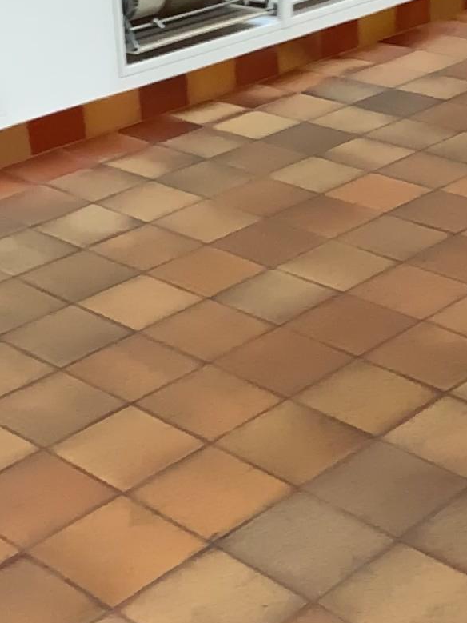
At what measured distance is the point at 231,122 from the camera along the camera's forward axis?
4.63 m

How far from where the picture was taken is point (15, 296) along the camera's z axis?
3.38 m

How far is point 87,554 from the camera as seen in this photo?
237 cm

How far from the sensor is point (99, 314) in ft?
10.7

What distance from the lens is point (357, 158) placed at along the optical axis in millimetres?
4271

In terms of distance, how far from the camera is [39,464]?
2.65 metres

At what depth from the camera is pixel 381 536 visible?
2.40 metres

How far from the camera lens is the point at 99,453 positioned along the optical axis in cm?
268

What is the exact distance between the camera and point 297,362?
9.85 ft
